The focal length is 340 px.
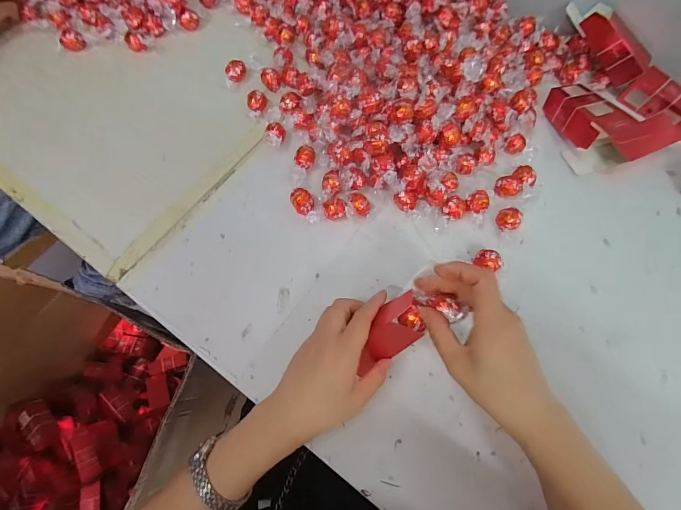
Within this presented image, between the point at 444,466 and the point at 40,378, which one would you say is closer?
the point at 444,466

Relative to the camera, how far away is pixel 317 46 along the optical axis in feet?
1.692

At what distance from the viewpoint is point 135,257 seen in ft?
1.400

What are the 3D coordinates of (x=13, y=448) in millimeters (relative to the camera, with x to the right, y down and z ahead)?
(-718, 426, 753)

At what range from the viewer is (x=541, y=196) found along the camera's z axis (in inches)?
18.46

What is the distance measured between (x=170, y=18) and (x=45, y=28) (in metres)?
0.196

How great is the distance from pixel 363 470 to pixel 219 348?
203 mm

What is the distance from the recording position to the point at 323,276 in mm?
422

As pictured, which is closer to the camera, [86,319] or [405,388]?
[405,388]

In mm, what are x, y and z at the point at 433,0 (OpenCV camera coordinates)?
(144, -392, 529)

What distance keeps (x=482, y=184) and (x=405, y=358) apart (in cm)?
24.6

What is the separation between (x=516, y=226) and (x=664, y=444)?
274mm

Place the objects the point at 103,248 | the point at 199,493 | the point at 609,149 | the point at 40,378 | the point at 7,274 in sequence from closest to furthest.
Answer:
the point at 199,493 → the point at 103,248 → the point at 609,149 → the point at 7,274 → the point at 40,378

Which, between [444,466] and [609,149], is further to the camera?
[609,149]

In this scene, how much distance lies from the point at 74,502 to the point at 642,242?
1.110 meters

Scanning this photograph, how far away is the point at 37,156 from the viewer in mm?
470

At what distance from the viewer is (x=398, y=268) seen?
0.427 meters

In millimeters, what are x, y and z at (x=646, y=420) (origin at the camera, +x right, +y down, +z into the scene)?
(328, 178, 368)

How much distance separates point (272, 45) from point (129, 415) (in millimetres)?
864

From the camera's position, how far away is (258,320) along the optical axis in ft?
1.324

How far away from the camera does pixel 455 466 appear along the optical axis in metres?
0.356

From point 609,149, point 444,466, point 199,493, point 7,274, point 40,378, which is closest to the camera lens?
point 199,493

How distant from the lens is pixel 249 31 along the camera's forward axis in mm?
550
